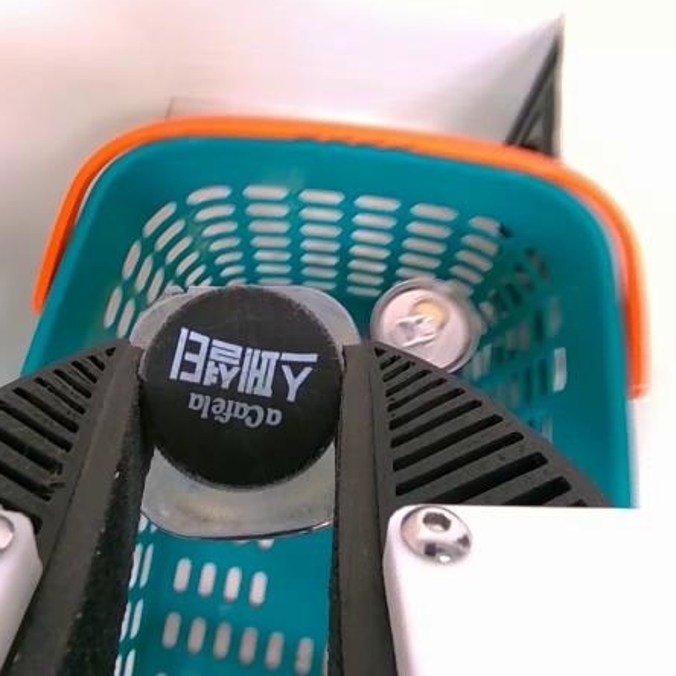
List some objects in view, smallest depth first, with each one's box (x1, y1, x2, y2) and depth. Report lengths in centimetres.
1. silver can: [370, 279, 483, 371]; 31.4 cm
2. teal plastic basket: [26, 128, 630, 676]; 38.1 cm

